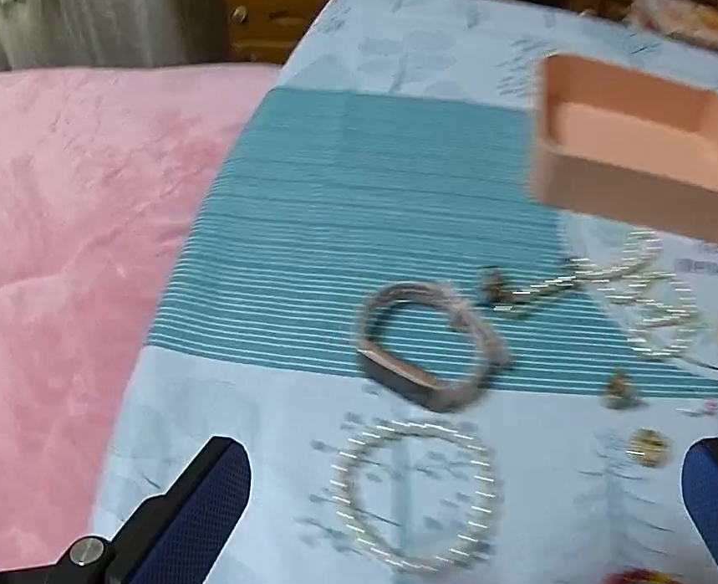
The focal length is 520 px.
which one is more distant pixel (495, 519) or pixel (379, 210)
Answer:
Pixel (379, 210).
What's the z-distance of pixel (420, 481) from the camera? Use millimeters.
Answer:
222 millimeters.
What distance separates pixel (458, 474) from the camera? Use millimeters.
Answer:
222 millimeters.
